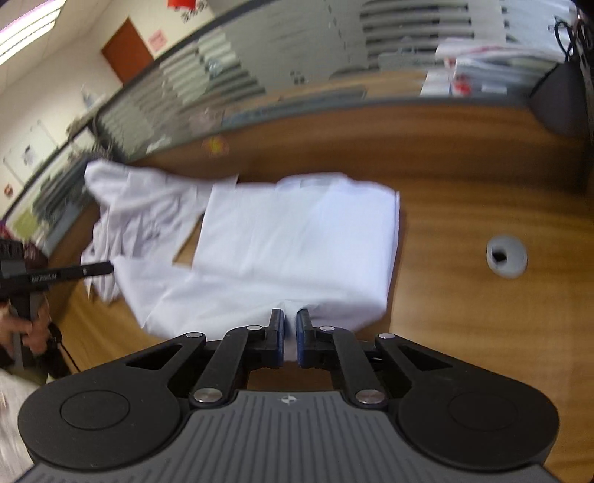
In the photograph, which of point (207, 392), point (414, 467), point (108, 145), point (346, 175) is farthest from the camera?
point (108, 145)

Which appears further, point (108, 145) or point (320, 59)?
point (108, 145)

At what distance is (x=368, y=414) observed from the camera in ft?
0.163

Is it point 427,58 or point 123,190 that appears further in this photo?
point 123,190

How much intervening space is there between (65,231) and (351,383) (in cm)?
96.8

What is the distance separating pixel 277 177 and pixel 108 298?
492mm

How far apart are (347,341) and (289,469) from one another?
0.183ft

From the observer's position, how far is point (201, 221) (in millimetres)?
601

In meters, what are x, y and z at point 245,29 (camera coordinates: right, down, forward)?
(-0.085, -0.350, 0.320)

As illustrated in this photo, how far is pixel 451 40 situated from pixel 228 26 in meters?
0.335

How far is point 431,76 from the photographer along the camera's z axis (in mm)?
285

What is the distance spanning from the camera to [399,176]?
0.447 m

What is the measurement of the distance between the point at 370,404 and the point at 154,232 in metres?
0.689

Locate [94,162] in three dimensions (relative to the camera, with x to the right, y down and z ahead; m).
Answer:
(-0.666, -0.292, 0.671)

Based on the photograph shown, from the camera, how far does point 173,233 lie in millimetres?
612

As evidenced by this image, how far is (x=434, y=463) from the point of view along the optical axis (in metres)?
0.036

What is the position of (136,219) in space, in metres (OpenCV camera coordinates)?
(-0.412, -0.086, 0.601)

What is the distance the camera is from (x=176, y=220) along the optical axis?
2.074 ft

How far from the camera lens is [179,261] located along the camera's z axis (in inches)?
21.73

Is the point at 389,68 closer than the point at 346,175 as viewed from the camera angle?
Yes

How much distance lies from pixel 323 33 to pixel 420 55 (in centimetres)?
13.9

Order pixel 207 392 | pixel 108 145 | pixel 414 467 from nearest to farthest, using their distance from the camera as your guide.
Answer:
pixel 414 467 → pixel 207 392 → pixel 108 145

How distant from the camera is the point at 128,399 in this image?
0.158 ft
